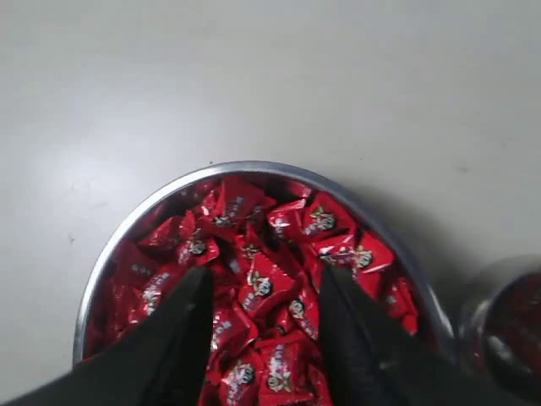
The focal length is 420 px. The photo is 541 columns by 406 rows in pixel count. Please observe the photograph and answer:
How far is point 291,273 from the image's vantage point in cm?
25.5

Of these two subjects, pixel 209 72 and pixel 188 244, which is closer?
pixel 188 244

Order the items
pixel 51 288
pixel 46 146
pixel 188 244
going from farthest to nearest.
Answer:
pixel 46 146
pixel 51 288
pixel 188 244

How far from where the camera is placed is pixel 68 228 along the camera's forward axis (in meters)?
0.35

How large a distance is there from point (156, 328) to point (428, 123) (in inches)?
8.98

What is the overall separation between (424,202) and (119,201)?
0.23 meters

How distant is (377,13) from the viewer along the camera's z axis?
0.948 feet

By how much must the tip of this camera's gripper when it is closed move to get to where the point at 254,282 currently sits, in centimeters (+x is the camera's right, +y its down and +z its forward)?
(-0.8, 2.8, 13.7)

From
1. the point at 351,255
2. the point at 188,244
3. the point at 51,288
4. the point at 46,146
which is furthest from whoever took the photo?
the point at 46,146

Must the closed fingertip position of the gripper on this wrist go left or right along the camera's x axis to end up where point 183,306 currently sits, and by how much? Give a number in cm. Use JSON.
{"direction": "left", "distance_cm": 1.8}

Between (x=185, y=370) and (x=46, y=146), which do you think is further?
(x=46, y=146)

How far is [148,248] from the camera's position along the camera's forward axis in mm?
287

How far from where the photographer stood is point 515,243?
0.774ft

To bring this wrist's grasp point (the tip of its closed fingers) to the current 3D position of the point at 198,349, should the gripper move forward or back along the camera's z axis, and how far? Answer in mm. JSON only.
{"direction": "back", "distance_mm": 23}

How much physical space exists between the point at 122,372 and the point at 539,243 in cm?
23.8

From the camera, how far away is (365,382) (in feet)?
0.24

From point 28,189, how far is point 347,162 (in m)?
0.28

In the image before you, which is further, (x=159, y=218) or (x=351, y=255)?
(x=159, y=218)

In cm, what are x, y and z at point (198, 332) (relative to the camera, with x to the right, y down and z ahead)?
(-1.6, 3.4, 9.7)

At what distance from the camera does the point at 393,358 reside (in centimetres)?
7.3

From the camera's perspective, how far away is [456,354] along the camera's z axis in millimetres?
204

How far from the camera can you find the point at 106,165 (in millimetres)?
347

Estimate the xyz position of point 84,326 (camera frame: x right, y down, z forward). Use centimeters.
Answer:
(-12.3, 9.4, 28.0)

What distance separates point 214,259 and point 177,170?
79mm

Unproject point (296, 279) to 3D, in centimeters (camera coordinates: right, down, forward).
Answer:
(1.6, 5.8, 25.4)

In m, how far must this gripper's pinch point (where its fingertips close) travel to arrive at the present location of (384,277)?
0.13

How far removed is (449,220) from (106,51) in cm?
31.0
